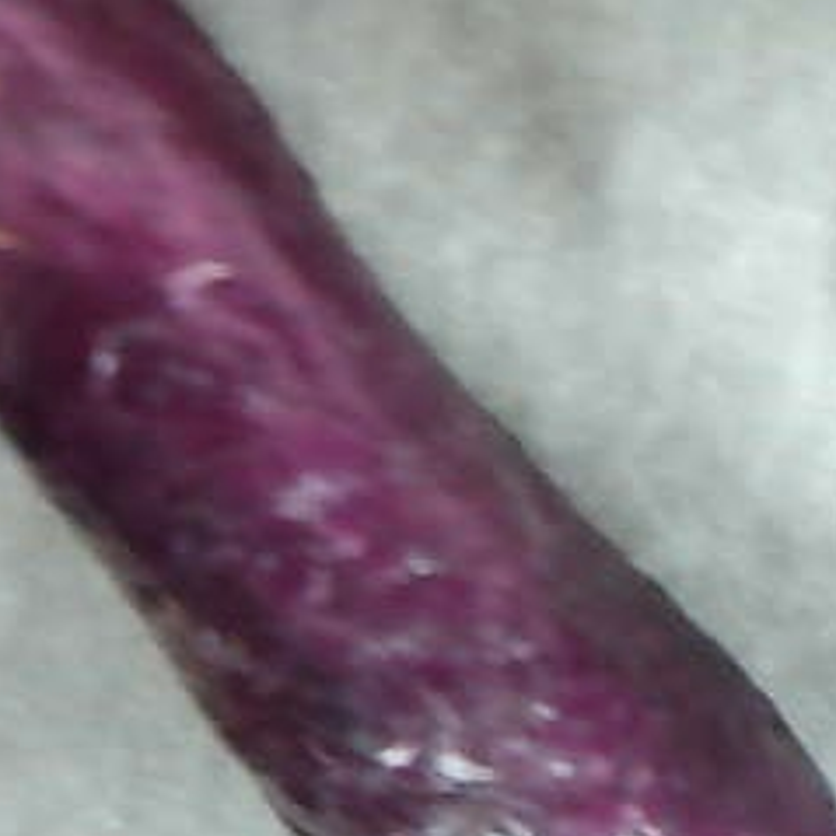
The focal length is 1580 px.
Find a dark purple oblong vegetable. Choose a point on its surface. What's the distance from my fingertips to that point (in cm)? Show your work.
Where the fingertips would meet: at (379, 512), depth ≈ 13.3 cm
Dark purple oblong vegetable: at (529, 767), depth ≈ 12.8 cm
Ahead = object depth − fingertip depth = 12.8 − 13.3 = -0.5 cm
Right of the fingertips ≈ 1.2 cm
Down from the fingertips ≈ 1.9 cm
Total distance = √(ahead² + right² + down²) = √((-0.5)² + 1.2² + 1.9²) = 2.3 cm
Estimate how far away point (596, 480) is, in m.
0.17
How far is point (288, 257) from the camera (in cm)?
12.4
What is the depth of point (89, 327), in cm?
12.2
